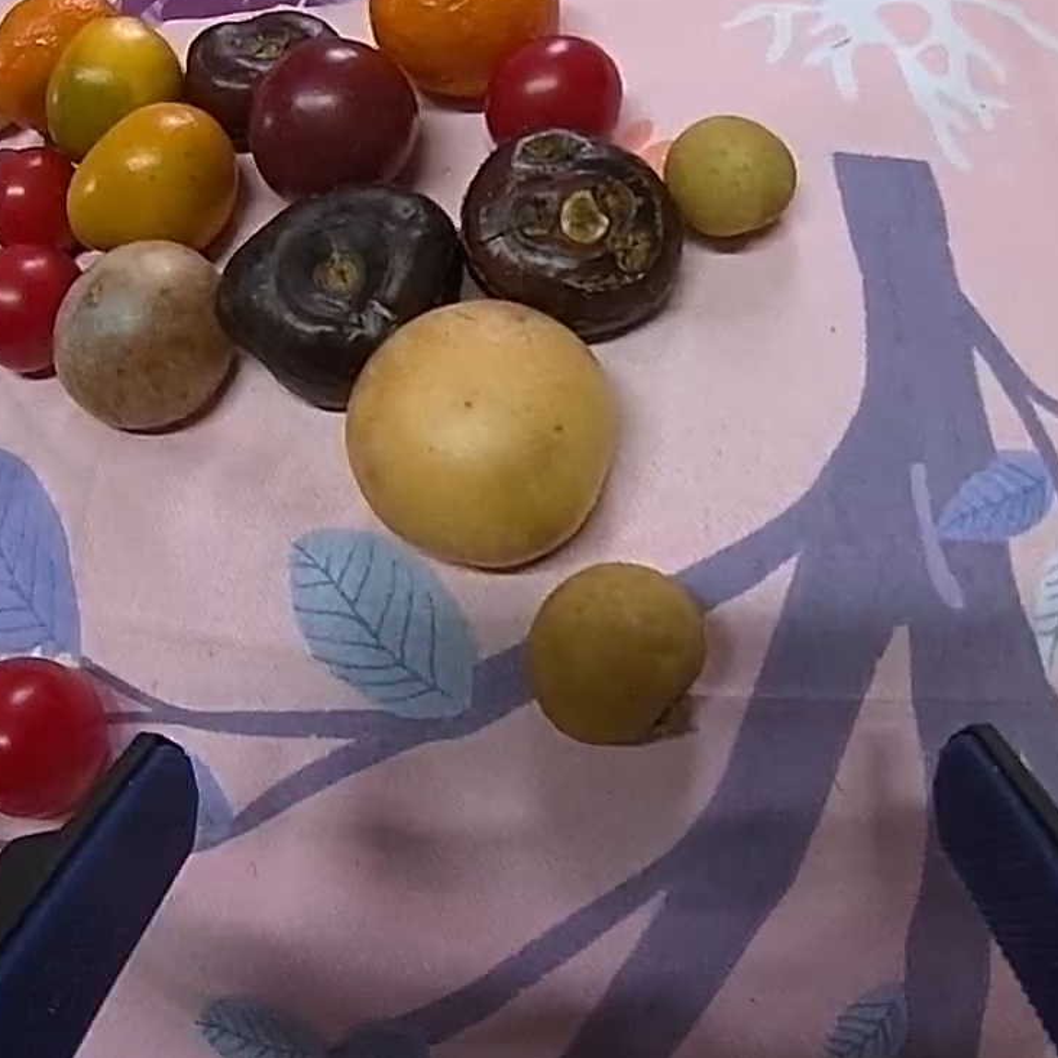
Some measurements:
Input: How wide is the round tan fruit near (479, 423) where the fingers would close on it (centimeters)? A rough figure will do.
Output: 4 cm
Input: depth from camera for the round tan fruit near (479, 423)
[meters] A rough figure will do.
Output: 0.14 m
